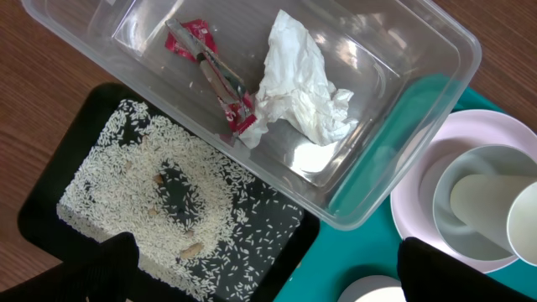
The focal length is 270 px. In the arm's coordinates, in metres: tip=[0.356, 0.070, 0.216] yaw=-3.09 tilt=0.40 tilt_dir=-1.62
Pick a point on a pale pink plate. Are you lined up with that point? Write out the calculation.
Pale pink plate: at (474, 128)
Going straight down, the gripper lands at: (262, 185)
Gap right in the image ≈ 0.242 m
Gap up in the image ≈ 0.049 m
Image right, in the arm's axes = (cos(yaw), sin(yaw)) = (cos(-3.09), sin(-3.09)) = (-0.999, -0.052)
Image up, in the arm's axes = (-sin(yaw), cos(yaw)) = (0.052, -0.999)
Move = gap right × image right + gap up × image up = 0.242 × (-0.999, -0.052) + 0.049 × (0.052, -0.999) = (-0.239, -0.062) m
New position = tip + move = (0.356, 0.070) + (-0.239, -0.062) = (0.117, 0.008) m
Distance to move = √((-0.239)² + (-0.062)²) = 0.247 m
Lined up (within 0.02 m)? 0.247 ≥ 0.02, so no
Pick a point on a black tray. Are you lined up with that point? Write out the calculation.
Black tray: at (45, 231)
Going straight down, the gripper lands at: (262, 185)
Gap right in the image ≈ -0.249 m
Gap up in the image ≈ -0.072 m
Image right, in the arm's axes = (cos(yaw), sin(yaw)) = (cos(-3.09), sin(-3.09)) = (-0.999, -0.052)
Image up, in the arm's axes = (-sin(yaw), cos(yaw)) = (0.052, -0.999)
Move = gap right × image right + gap up × image up = -0.249 × (-0.999, -0.052) + (-0.072) × (0.052, -0.999) = (0.245, 0.085) m
New position = tip + move = (0.356, 0.070) + (0.245, 0.085) = (0.601, 0.155) m
Distance to move = √(0.245² + 0.085²) = 0.259 m
Lined up (within 0.02 m)? 0.259 ≥ 0.02, so no
